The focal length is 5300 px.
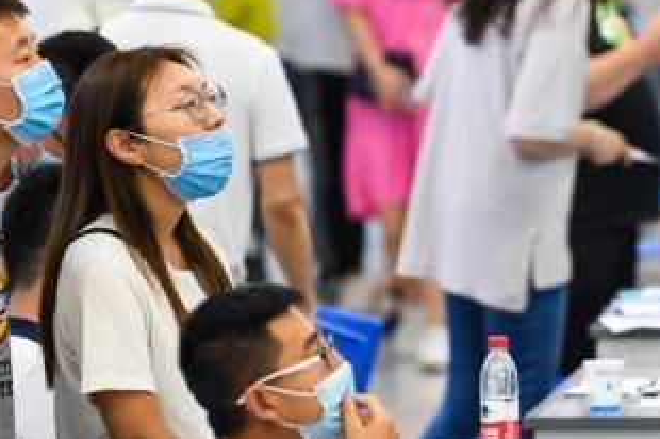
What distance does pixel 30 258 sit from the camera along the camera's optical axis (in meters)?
9.25

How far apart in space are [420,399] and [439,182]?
3.31 metres

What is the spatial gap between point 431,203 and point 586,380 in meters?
2.19

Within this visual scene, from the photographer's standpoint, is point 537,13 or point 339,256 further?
point 339,256

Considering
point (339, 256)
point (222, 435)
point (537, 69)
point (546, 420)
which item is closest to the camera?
point (222, 435)

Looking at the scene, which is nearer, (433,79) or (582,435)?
(582,435)

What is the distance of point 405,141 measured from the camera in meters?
17.7

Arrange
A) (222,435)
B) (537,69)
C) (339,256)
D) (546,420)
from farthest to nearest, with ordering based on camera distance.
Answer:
(339,256), (537,69), (546,420), (222,435)

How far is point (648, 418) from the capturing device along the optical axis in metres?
10.3

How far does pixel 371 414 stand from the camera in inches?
299

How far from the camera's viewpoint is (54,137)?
33.1ft

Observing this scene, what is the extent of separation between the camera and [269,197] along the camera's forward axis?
11.1m

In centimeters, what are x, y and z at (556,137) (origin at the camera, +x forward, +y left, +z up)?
(1251, -54, 19)

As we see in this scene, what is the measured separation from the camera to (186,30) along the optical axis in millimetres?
11085

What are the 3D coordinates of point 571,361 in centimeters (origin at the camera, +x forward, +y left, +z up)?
(1366, -62, -37)

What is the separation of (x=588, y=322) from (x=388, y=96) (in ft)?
12.5

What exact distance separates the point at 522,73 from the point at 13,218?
11.2 feet

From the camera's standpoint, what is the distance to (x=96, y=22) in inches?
507

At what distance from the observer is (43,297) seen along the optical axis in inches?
327

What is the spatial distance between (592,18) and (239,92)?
6.86ft

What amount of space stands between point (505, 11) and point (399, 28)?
4.72 metres

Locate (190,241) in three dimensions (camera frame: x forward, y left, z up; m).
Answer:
(8.62, 0.23, -0.04)

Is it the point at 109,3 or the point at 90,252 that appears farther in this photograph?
the point at 109,3
